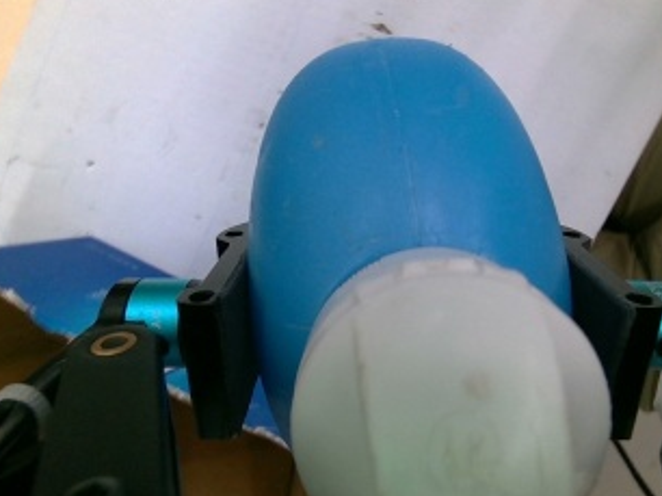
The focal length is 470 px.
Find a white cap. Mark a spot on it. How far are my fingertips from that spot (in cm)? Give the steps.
Where the fingertips would meet: pixel (397, 276), depth ≈ 11.4 cm
White cap: pixel (453, 410), depth ≈ 5.3 cm
Forward = object depth - fingertip depth = 5.3 - 11.4 = -6.1 cm
Right of the fingertips ≈ 0.1 cm
Down from the fingertips ≈ 1.1 cm
Total distance = √(forward² + right² + down²) = √((-6.1)² + 0.1² + 1.1²) = 6.2 cm
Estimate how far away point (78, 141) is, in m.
0.391
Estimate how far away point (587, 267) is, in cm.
9.0
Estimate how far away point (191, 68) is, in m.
0.383
